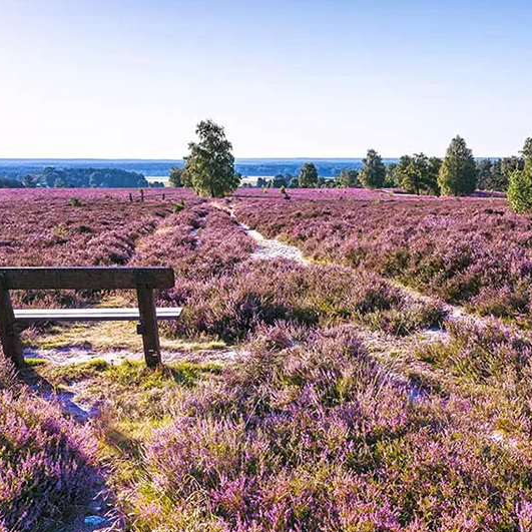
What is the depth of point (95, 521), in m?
2.754
